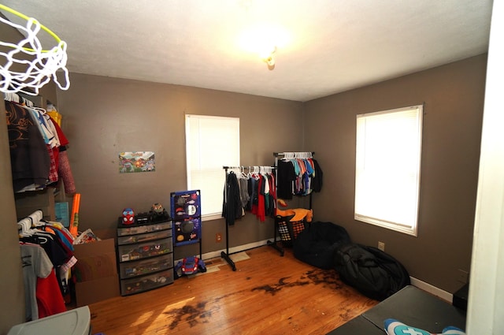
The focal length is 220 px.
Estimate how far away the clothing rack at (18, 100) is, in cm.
157.5
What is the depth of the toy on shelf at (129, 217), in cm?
263.5
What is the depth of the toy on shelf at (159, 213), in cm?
284.4
